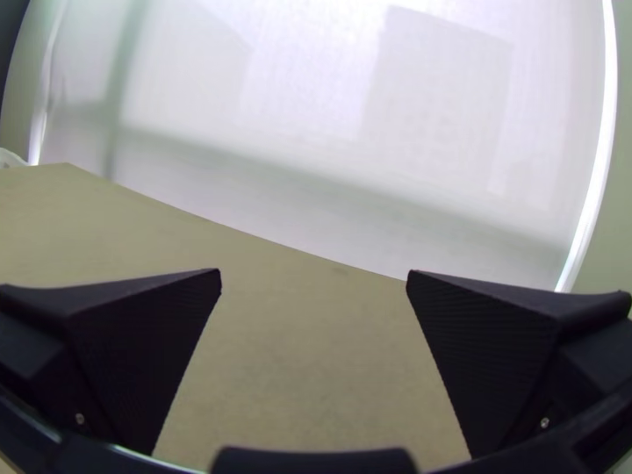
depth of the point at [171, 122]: 674 mm
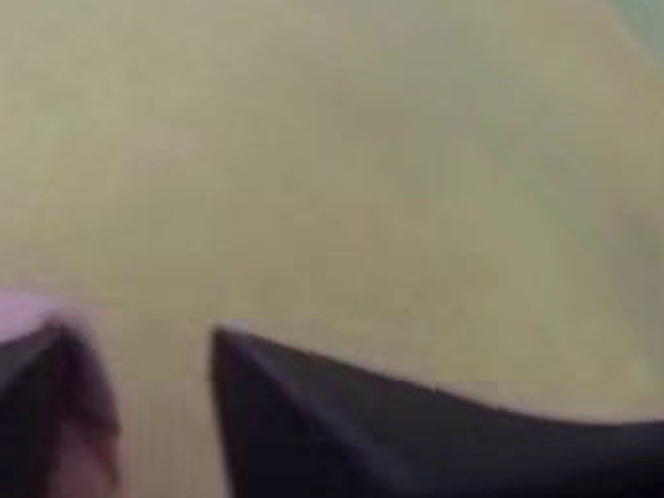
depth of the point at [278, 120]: 320 mm
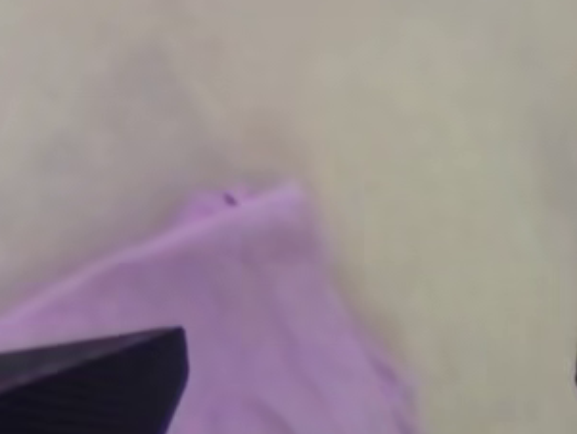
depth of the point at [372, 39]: 341 mm
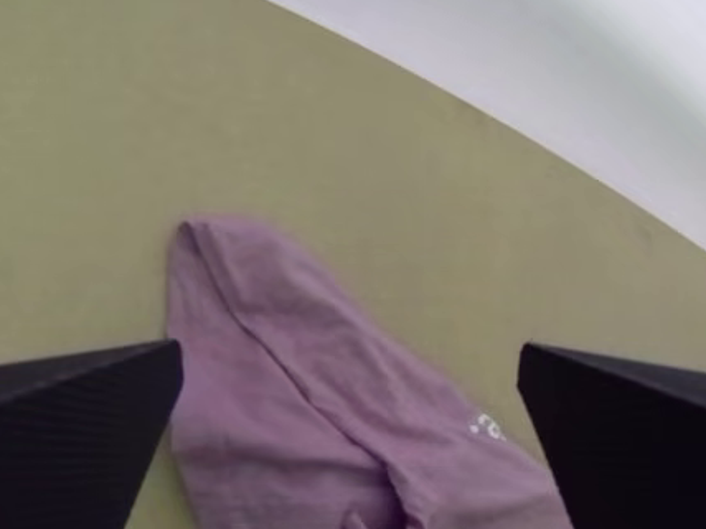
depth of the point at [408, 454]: 314 mm
